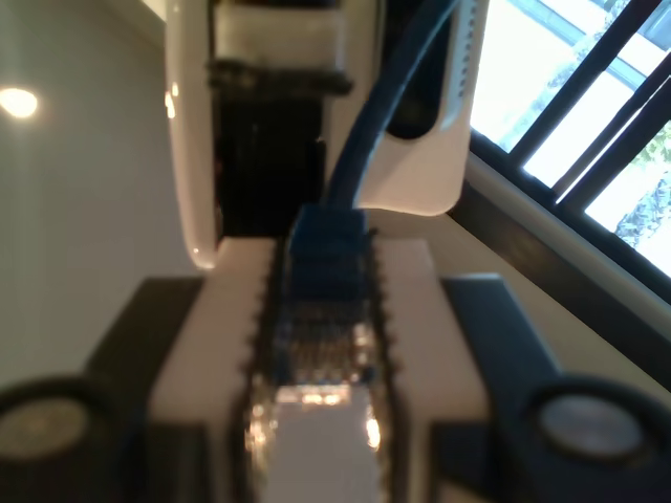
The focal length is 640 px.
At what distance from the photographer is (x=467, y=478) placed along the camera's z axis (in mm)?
71

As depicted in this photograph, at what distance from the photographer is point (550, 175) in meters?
2.19

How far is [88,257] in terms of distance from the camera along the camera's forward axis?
169.4 centimetres

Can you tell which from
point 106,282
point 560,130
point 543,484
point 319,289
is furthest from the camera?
point 560,130

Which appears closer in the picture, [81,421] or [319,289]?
[81,421]

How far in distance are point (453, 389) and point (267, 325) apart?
2.8cm

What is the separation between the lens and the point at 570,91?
2.21m

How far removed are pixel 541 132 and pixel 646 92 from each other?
347 mm

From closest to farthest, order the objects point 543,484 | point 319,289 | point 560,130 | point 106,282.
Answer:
1. point 543,484
2. point 319,289
3. point 106,282
4. point 560,130

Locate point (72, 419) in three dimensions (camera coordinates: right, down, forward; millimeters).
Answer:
(-29, 18, 71)

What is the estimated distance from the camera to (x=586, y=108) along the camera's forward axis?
2202 millimetres

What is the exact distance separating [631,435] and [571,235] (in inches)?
83.54

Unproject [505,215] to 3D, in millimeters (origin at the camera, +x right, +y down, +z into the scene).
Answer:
(570, -133, 2110)

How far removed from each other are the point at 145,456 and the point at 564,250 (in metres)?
2.08

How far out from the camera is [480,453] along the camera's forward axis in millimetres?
76

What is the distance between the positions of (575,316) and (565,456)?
2.13 metres

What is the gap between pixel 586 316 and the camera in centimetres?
203.1

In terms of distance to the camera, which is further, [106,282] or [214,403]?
[106,282]

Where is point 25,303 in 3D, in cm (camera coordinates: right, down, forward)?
(-75.0, 11.6, 157.3)

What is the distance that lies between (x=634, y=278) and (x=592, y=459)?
212.8 cm

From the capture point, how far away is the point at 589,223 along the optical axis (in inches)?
83.92

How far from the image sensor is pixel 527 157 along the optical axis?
7.321ft
